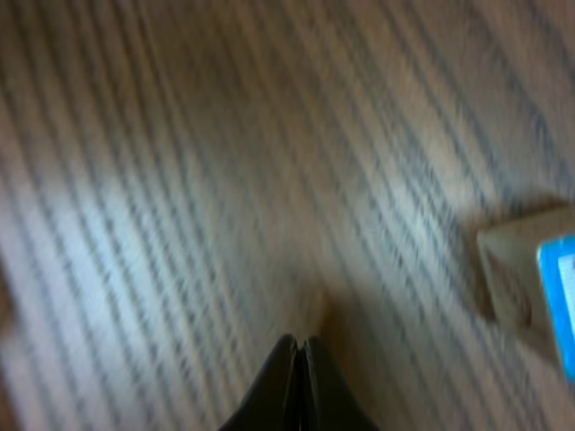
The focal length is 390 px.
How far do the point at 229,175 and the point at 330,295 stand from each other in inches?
1.76

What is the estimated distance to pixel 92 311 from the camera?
0.117 metres

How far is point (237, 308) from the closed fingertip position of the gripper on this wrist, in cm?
2.7

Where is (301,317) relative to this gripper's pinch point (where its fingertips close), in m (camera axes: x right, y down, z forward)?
(0.002, -0.005, 0.018)

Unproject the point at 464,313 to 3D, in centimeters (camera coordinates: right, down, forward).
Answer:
(5.1, 2.8, 10.9)

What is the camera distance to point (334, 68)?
0.351 ft

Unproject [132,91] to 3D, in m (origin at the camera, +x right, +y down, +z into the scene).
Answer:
(-0.044, -0.035, 0.111)

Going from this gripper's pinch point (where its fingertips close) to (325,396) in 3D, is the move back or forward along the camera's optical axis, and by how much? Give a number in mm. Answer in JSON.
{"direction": "back", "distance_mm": 32}

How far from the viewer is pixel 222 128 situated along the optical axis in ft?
0.362

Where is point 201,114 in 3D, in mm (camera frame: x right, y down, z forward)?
(-24, -29, 111)

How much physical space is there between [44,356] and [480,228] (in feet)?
0.440

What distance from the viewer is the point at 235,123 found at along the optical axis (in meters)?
0.110

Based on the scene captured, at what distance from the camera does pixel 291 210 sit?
0.364 feet

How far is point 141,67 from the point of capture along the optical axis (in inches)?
4.36

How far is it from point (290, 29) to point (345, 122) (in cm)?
3.0

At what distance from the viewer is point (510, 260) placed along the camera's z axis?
9.1 centimetres

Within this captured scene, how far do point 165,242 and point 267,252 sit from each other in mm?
30

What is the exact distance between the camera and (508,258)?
0.092 m

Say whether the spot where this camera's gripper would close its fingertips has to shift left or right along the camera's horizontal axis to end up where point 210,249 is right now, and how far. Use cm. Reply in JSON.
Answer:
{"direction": "left", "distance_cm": 2.5}

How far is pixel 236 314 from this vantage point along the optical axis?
11.4cm

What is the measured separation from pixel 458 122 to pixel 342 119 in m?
0.032

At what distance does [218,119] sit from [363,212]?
4.9cm
